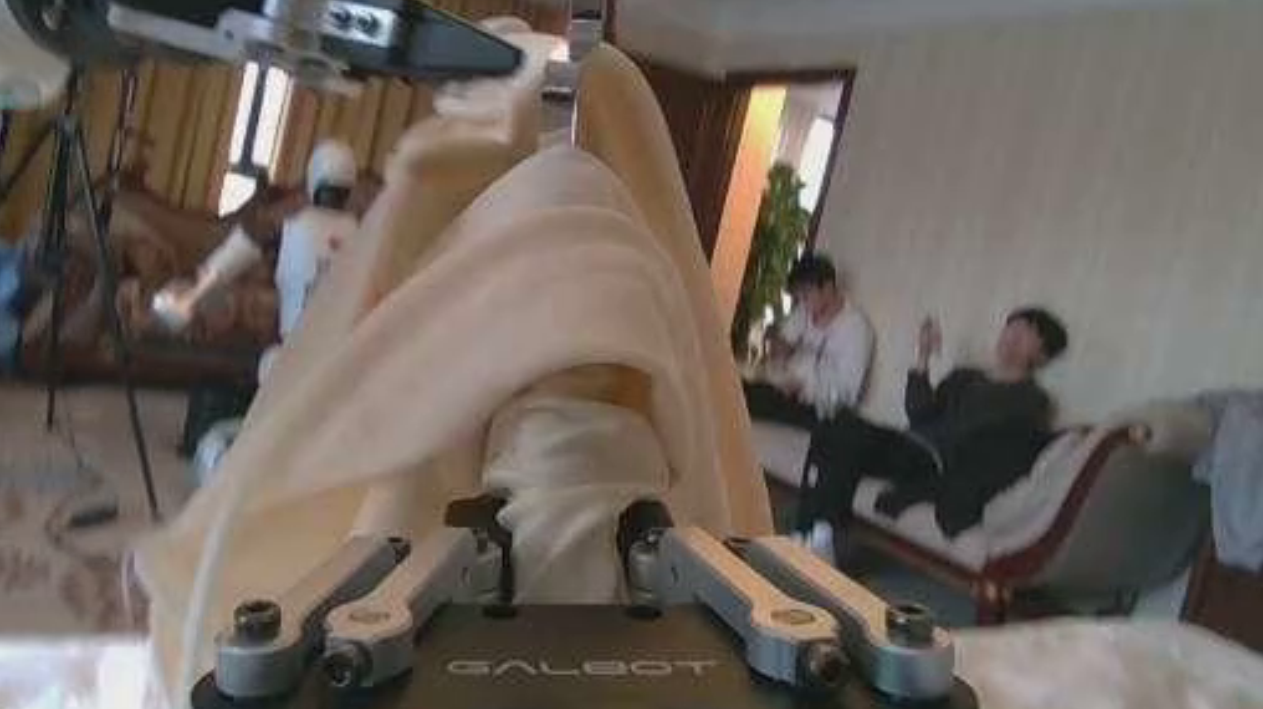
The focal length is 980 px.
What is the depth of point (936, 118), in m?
4.22
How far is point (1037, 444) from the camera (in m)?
3.12
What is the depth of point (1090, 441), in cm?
276.1
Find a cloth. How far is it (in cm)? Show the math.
Pixel: (1244, 468)
Edge pixels: (1234, 566), (1258, 391)
Size in the image = √((1258 − 1234)² + (566 − 391)²) = 177 px
True size ≈ 48.8 cm
Depth = focal length × true size / size in the image = 980 × 48.8 / 177 = 270.2 cm
